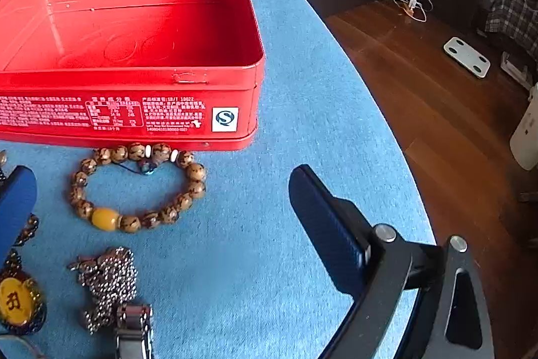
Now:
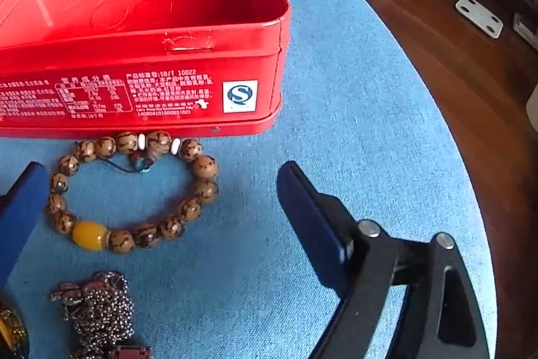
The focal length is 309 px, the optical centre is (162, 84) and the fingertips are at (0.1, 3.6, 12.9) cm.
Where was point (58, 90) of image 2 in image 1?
[87, 106]
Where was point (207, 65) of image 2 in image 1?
[202, 95]
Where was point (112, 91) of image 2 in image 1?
[130, 109]
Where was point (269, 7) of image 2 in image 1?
[251, 52]
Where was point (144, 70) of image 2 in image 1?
[156, 95]
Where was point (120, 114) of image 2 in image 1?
[133, 128]
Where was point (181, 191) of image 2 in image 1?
[177, 189]
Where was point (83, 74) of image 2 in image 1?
[108, 95]
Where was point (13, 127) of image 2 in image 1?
[40, 134]
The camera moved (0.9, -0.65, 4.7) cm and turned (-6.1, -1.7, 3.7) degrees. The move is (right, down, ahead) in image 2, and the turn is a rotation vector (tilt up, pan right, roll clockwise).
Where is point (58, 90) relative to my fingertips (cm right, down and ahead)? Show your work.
In image 1: (87, 106)
Lens distortion: too large to triangulate
Depth by eye ≈ 13.8 cm
Right of the camera ≈ -4.9 cm
Down from the camera ≈ 0.3 cm
Offset = (right, down, depth) - fingertips = (-4.9, 0.3, 13.8) - (0.1, 3.6, 12.9) = (-5.0, -3.3, 0.9) cm
Between the fingers? no
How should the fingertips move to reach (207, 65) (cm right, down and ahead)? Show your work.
In image 1: (202, 95)
Lens distortion: small
Corrected for the turn = (202, 95) rotated by (6.1, 1.7, -3.7) degrees = (211, 59)
Shift in y = 59 - 65 = -6 px, too small to triangulate
Depth by eye ≈ 12.1 cm
Right of the camera = (x - centre x) · depth / focal length = (207 - 162) · 12.1 / 309 = 1.8 cm
Down from the camera = (y - centre y) · depth / focal length = (65 - 84) · 12.1 / 309 = -0.7 cm
Offset = (right, down, depth) - fingertips = (1.8, -0.7, 12.1) - (0.1, 3.6, 12.9) = (1.7, -4.3, -0.8) cm
Between the fingers? no
